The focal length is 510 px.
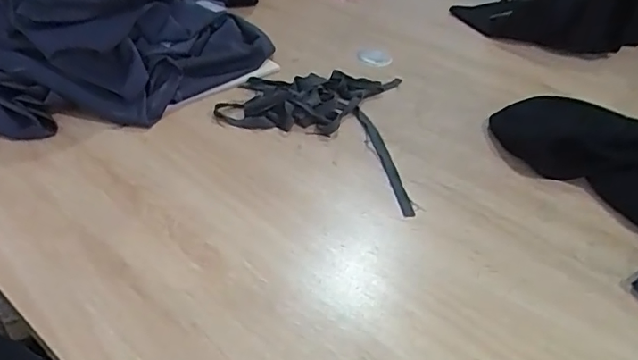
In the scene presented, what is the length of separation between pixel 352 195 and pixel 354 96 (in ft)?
0.758

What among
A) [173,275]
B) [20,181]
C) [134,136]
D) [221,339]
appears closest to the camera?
[221,339]

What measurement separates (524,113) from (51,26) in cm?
68.7

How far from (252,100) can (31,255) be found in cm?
37.7

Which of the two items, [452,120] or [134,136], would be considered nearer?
[134,136]

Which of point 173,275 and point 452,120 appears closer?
point 173,275

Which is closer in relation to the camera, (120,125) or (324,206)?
(324,206)

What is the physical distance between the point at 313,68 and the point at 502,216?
1.498 feet

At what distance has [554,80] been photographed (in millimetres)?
884

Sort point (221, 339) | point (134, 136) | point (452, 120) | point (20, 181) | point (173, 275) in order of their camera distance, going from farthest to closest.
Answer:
point (452, 120) → point (134, 136) → point (20, 181) → point (173, 275) → point (221, 339)

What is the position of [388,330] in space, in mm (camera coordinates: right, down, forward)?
(66, 142, 486)

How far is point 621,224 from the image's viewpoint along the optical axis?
63.6 cm

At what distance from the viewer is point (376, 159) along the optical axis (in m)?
0.699

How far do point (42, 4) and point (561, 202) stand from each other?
729 mm

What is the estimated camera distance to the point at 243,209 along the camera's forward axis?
0.606m

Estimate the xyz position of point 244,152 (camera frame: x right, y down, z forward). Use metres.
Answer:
(-0.101, -0.038, 0.690)

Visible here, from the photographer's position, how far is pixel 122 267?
0.511 metres

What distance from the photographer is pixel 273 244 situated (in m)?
0.566

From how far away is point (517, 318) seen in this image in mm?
510

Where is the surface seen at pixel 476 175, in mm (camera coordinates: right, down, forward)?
(207, -6, 678)

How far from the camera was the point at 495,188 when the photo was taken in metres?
0.668

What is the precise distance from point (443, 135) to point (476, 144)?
48mm

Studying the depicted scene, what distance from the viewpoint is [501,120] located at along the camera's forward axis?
2.552 feet
